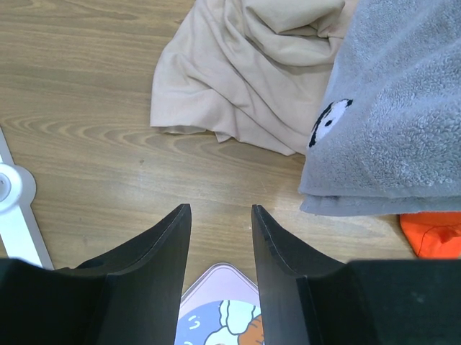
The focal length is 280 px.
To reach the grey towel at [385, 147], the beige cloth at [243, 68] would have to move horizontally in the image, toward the right.
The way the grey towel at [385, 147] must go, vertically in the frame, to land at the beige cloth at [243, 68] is up.
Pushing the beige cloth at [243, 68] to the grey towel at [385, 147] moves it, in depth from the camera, closer
